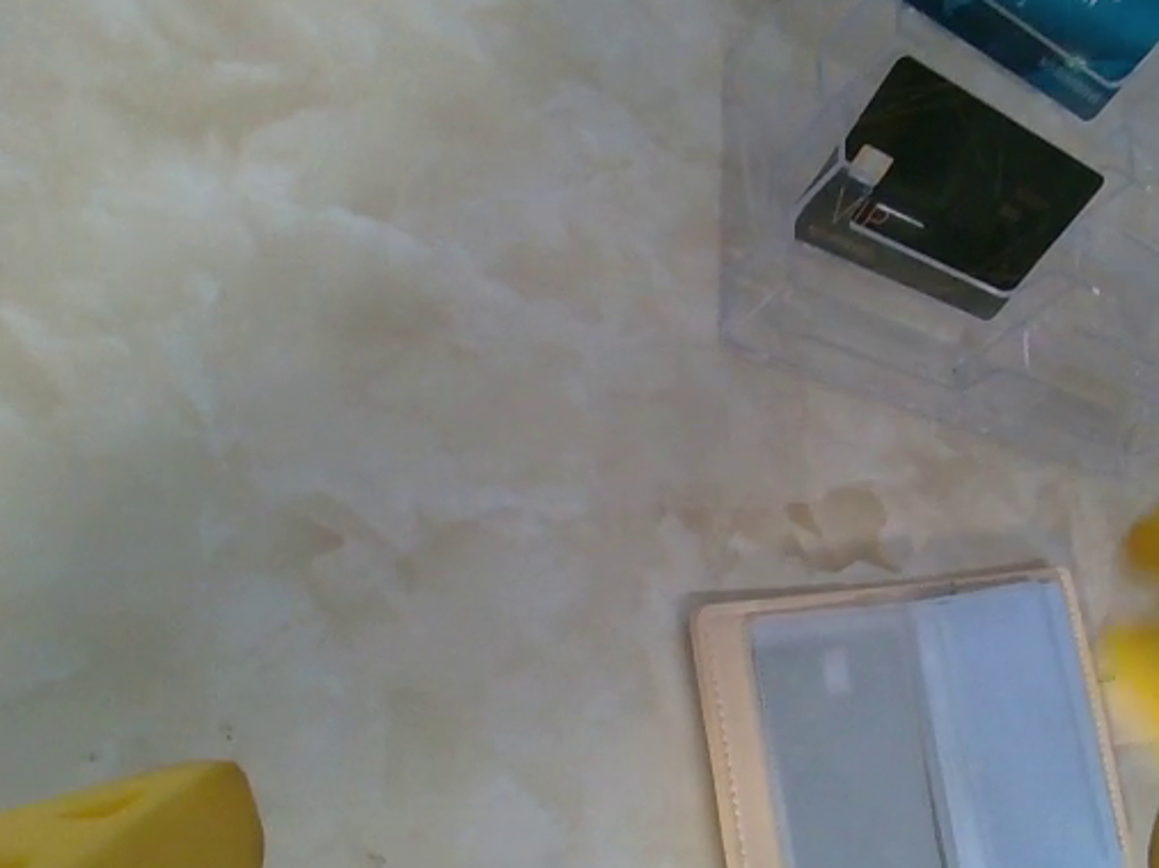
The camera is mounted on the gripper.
<question>Would a 8.7 cm slot accommodate the dark card at column 949, row 198 widthwise? Write 1 for yes and 0 for no.</question>
<answer>1</answer>
<question>Estimate the camera's range to the dark card at column 949, row 198. Tell me briefly.</question>
<answer>Its depth is about 25 cm.</answer>
